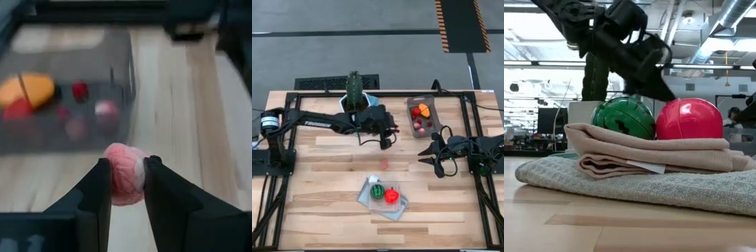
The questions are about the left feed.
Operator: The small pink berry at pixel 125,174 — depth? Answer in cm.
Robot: 9.9 centimetres
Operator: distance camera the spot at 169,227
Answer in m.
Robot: 0.072 metres
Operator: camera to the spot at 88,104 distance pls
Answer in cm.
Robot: 30.9 centimetres
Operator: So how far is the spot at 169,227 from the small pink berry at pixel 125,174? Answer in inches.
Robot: 1.3 inches
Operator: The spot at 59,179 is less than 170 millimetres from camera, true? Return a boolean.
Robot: false
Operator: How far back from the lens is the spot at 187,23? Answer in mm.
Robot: 208 millimetres
